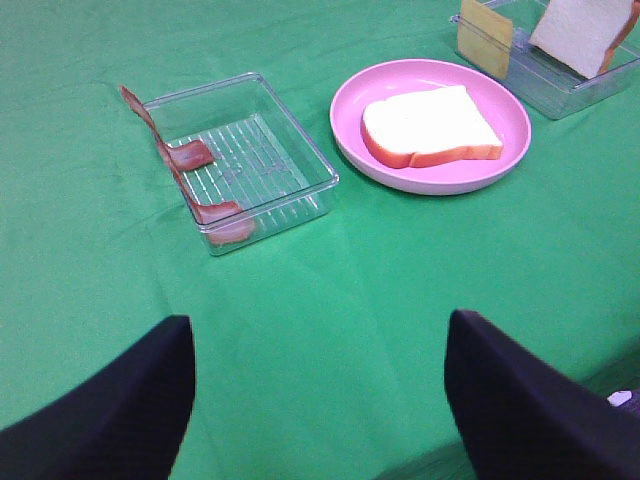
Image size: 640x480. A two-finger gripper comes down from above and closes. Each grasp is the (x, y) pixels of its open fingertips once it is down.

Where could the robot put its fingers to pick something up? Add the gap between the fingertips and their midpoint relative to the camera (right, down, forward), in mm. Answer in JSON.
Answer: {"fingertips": [[154, 173], [183, 163]], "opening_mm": 28, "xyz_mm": [-140, -46, 463]}

